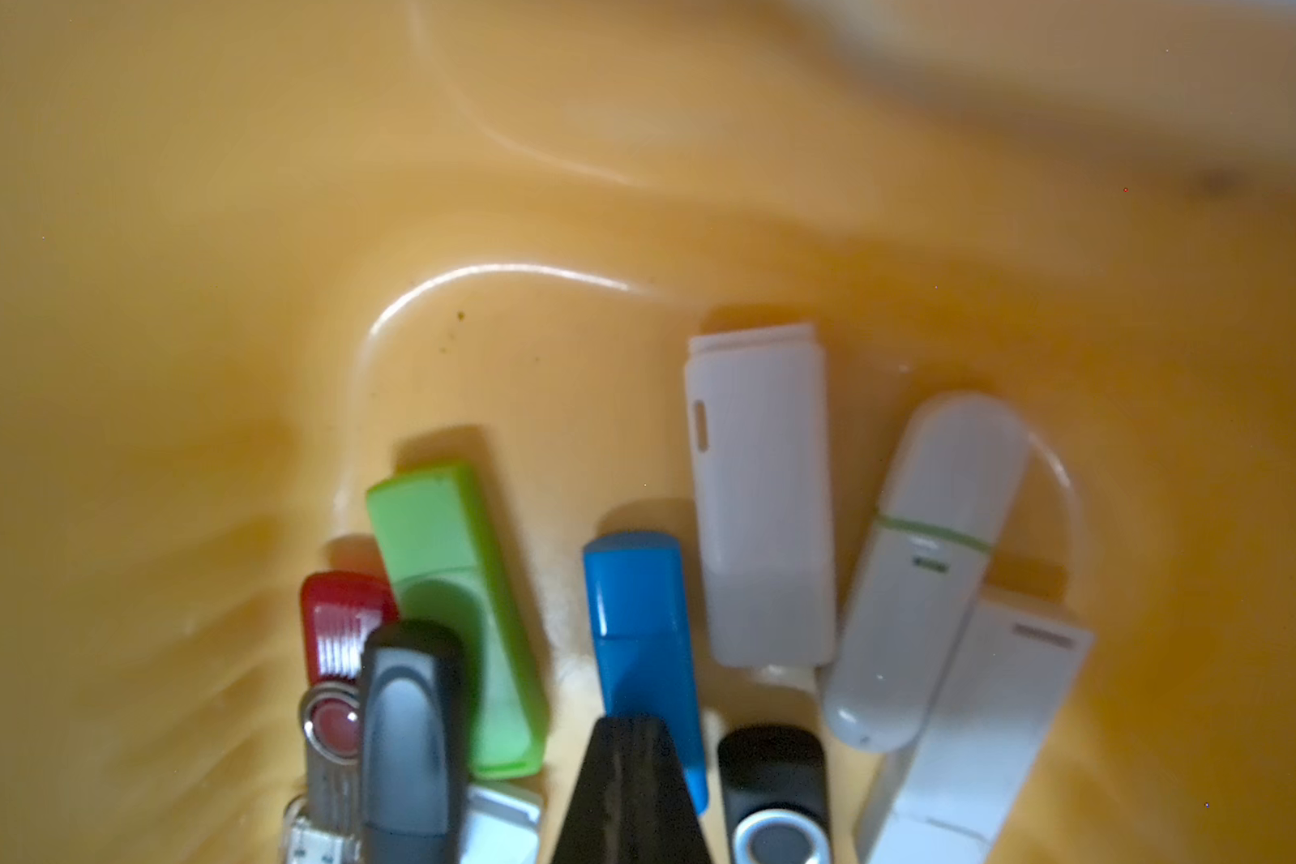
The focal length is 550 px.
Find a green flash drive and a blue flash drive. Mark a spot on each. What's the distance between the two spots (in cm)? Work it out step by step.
Green flash drive: pixel (454, 617), depth ≈ 10.0 cm
Blue flash drive: pixel (640, 633), depth ≈ 9.4 cm
Offset in the image plane ≈ 3.4 cm
Depth offset = 10.0 − 9.4 = 0.6 cm
Straight-line distance = √(offset in the image plane² + depth offset²) = √(3.4² + 0.6²) = 3.5 cm
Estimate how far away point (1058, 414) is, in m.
0.084
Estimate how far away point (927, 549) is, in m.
0.084
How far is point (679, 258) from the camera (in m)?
0.084
